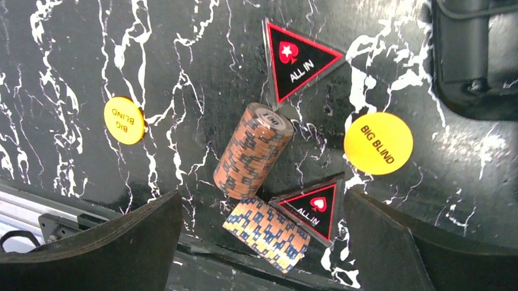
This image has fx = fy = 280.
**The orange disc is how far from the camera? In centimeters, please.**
20.8

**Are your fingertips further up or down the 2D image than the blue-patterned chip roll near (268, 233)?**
up

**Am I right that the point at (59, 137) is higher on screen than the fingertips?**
yes

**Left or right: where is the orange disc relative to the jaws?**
right

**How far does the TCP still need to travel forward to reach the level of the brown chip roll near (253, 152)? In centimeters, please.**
5.5

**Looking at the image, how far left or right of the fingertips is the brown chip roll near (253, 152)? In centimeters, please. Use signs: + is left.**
+0.8

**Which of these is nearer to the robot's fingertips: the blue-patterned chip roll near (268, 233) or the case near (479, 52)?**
blue-patterned chip roll

